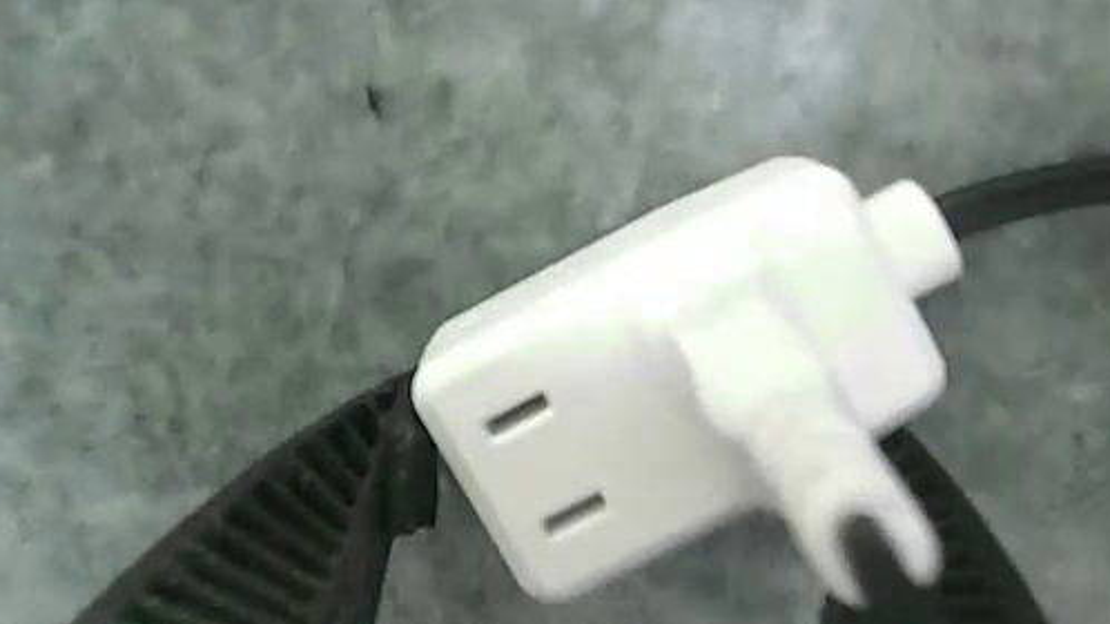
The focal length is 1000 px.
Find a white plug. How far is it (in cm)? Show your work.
Pixel: (714, 364)
Edges: (415, 376), (943, 380)
Apparent span = √((943 − 415)² + (380 − 376)²) = 528 px
Actual span ≈ 5.6 cm
Distance from the camera = focal length × actual span / apparent span = 1000 × 5.6 / 528 = 10.6 cm
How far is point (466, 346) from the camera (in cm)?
10.9
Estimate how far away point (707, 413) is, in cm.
10.2
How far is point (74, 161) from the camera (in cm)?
12.3
